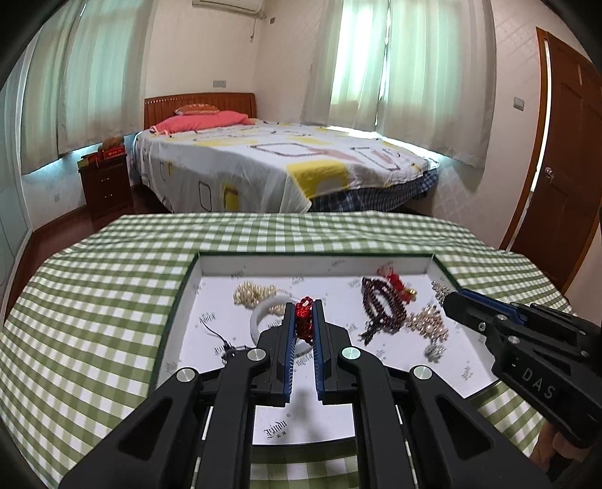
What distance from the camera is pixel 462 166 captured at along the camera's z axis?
1305mm

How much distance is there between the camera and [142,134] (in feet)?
4.736

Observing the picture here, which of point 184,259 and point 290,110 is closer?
point 184,259

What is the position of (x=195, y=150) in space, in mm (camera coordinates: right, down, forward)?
(-419, -392, 757)

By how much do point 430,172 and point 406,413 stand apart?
1.607 meters

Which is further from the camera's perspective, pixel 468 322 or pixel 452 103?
pixel 452 103

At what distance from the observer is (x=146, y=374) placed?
0.155 m

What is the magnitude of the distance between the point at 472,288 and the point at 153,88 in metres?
2.652

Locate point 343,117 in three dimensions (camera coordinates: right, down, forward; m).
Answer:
(0.328, -1.124, 1.677)

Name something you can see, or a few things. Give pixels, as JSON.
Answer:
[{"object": "red bead bracelet", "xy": [304, 320]}]

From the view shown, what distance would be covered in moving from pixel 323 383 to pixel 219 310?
0.197 meters

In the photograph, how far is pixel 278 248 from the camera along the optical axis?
1.135 ft

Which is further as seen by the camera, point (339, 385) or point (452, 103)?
point (452, 103)

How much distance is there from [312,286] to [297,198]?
0.919 ft

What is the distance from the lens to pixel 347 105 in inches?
63.10

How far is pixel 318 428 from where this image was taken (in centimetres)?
14.2

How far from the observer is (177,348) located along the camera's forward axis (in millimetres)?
179

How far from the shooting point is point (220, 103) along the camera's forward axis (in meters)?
2.056
